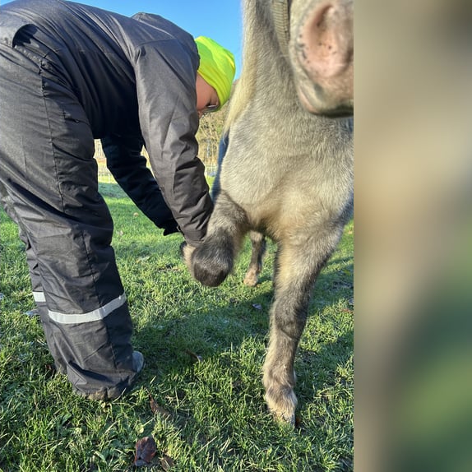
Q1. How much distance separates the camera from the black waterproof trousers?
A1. 39.2 inches.

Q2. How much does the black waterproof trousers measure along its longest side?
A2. 33.5 inches.

